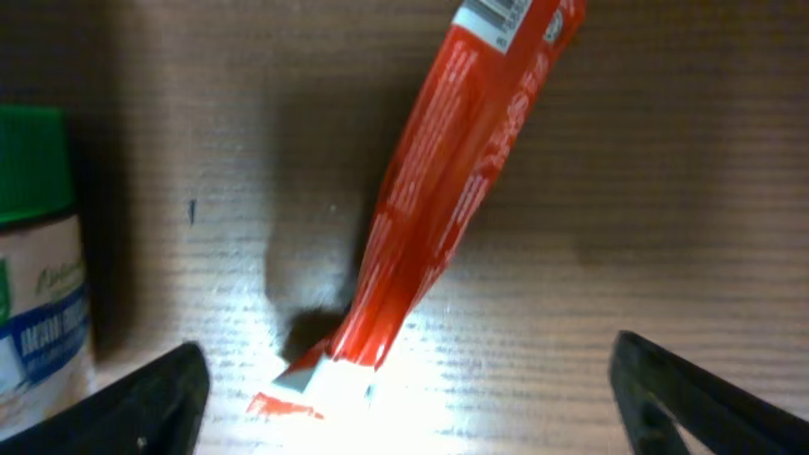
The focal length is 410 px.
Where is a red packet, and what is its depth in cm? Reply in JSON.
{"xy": [510, 36], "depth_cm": 8.9}
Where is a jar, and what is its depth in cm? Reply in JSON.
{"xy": [46, 358], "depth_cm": 8.7}
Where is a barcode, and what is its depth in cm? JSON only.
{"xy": [487, 20], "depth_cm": 8.8}
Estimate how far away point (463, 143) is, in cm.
9.2
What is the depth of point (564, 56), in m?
0.107
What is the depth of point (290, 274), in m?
0.119
